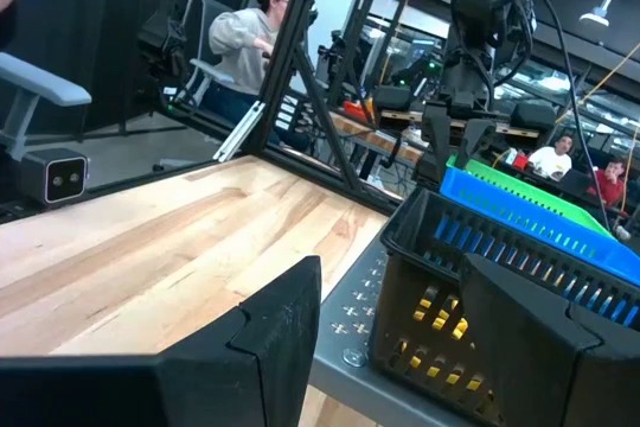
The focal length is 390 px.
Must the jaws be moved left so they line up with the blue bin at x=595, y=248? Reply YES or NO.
NO
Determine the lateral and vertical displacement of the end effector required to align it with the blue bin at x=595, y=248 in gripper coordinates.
right 17.2 centimeters, down 7.6 centimeters
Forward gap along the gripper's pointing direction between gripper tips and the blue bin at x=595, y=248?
17.6 centimeters
